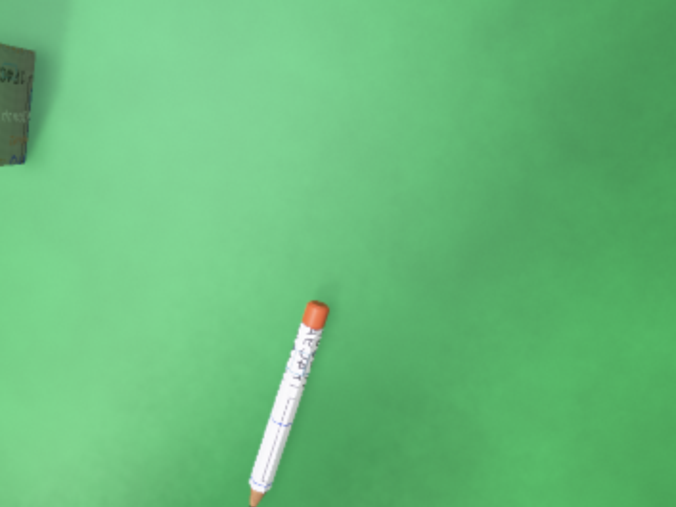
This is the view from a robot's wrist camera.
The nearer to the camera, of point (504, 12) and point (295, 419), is point (504, 12).
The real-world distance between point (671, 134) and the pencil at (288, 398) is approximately 15.9 centimeters.
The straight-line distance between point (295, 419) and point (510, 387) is 8.0 centimeters.
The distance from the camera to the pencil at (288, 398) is 23.6 centimeters.
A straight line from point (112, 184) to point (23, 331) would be 6.8 centimeters long.
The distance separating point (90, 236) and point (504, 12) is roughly 16.4 centimeters.
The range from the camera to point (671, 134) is 21.6 centimeters.
